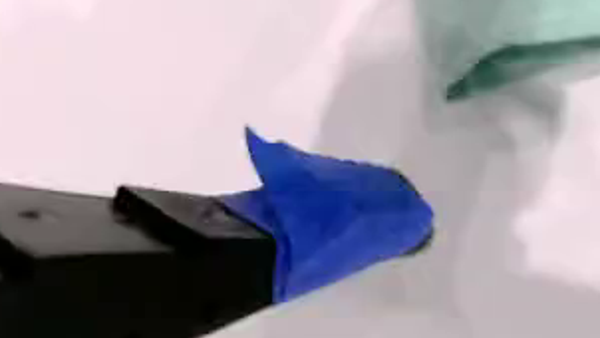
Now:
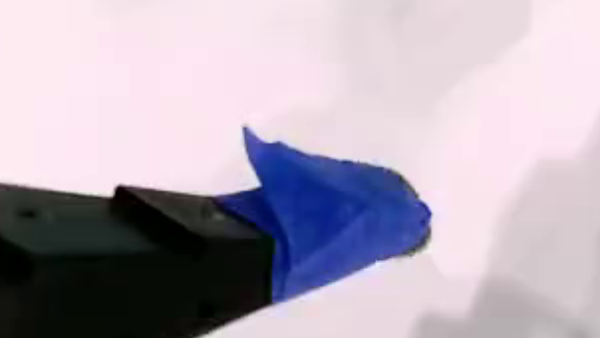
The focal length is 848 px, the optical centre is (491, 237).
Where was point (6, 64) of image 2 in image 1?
out of view
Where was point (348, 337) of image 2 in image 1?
out of view
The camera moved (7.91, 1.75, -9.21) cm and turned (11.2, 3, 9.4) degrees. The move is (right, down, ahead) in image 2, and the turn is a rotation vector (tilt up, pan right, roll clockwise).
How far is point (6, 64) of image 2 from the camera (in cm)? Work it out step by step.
In image 1: out of view, so can't triangulate
Depth ≈ 27.8 cm
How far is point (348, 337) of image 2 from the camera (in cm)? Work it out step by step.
In image 1: out of view, so can't triangulate
Depth ≈ 19.2 cm
